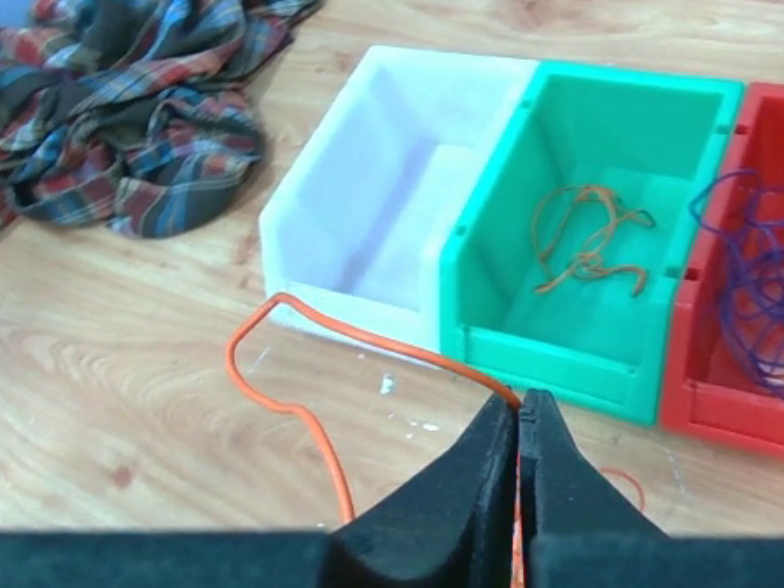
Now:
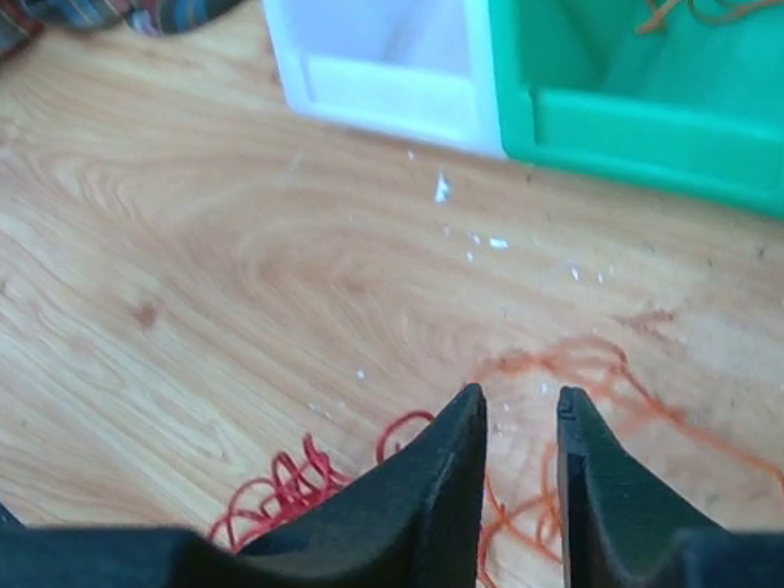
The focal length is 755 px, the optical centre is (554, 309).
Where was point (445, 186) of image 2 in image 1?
[389, 382]
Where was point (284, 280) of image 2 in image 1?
[253, 450]
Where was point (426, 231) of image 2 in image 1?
[373, 415]
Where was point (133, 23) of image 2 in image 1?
[112, 226]
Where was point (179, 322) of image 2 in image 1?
[155, 483]
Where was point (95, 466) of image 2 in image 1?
out of view
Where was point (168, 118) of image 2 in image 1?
[144, 308]
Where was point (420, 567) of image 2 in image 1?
on the gripper
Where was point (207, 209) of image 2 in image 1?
[181, 388]
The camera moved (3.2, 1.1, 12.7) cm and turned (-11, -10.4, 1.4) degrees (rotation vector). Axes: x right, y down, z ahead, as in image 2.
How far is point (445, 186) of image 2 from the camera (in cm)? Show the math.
In image 1: (389, 382)
Lens distortion: small
With the camera's turn undone = (389, 382) rotated by (11, 10.4, -1.4) degrees = (529, 238)
Shift in x = 529 - 445 = 84 px
Pixels from centre = 529 - 554 = -25 px
Depth = (focal length × move right - pixels from centre × move ahead) / shift = (755 × 3.2 - (-25) × 12.7) / 84 = (2416 - (-317.5)) / 84 = 2733.5 / 84 = 32.5 cm
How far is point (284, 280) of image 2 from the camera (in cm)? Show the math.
In image 1: (253, 450)
Lens distortion: small
With the camera's turn undone = (253, 450) rotated by (11, 10.4, -1.4) degrees = (408, 305)
Shift in x = 408 - 284 = 124 px
Pixels from centre = 408 - 554 = -146 px
Depth = (focal length × move right - pixels from centre × move ahead) / shift = (755 × 3.2 - (-146) × 12.7) / 124 = (2416 - (-1854.2)) / 124 = 4270.2 / 124 = 34.4 cm
